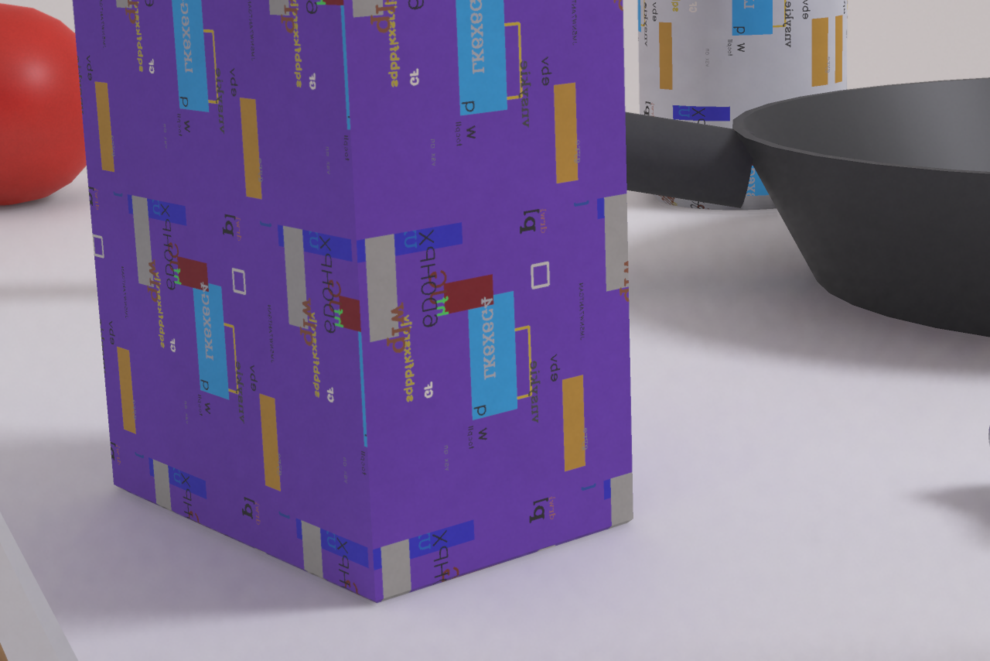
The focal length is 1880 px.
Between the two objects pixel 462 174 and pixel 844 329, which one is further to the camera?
pixel 844 329

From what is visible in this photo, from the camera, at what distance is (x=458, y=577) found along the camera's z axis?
0.318m

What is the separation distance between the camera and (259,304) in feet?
1.047

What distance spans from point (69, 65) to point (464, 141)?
444mm

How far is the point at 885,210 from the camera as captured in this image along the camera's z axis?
46.6 cm

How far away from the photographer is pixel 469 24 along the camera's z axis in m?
0.301

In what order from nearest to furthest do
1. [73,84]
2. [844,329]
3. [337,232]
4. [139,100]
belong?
[337,232], [139,100], [844,329], [73,84]

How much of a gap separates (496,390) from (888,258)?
0.193 metres

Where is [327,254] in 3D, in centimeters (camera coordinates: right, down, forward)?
(-2.7, -1.2, 30.0)

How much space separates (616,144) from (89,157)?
4.08 inches

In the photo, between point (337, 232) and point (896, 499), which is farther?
point (896, 499)

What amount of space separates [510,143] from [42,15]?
459mm

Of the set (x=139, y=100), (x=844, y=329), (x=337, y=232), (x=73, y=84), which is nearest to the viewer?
(x=337, y=232)

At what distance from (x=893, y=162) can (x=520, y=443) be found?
0.330 m

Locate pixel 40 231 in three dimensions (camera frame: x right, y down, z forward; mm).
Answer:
(-163, -35, 676)

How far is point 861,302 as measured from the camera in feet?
1.657

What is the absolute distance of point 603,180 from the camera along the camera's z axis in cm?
32.5

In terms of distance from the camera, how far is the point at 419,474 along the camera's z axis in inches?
12.16

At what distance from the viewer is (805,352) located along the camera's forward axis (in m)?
0.462

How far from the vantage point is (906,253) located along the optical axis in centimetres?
47.1

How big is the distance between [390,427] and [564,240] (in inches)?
1.80

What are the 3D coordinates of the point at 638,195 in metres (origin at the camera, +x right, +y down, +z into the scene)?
(0.054, -0.051, 0.707)
